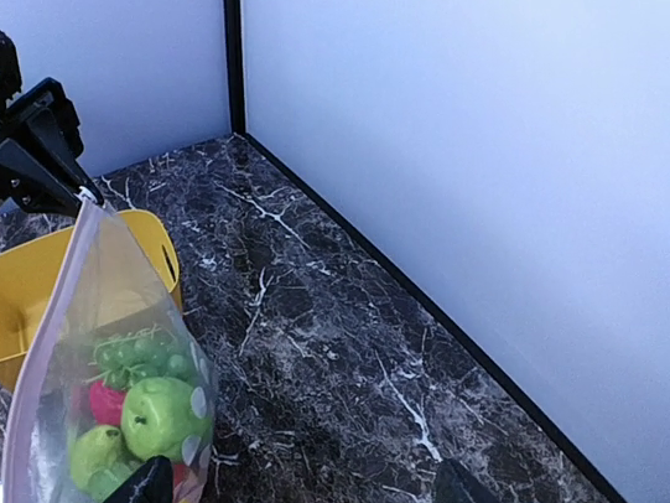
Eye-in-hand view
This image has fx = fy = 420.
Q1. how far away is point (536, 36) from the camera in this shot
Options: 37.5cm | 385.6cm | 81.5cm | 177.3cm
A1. 37.5cm

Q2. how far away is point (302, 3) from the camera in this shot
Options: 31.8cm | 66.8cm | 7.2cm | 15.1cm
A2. 66.8cm

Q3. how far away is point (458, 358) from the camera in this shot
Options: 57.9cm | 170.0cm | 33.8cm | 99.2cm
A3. 57.9cm

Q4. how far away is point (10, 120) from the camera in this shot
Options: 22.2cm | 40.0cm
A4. 22.2cm

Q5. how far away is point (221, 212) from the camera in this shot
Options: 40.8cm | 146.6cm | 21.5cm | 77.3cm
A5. 77.3cm

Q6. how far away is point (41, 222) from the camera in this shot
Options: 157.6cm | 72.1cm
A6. 72.1cm

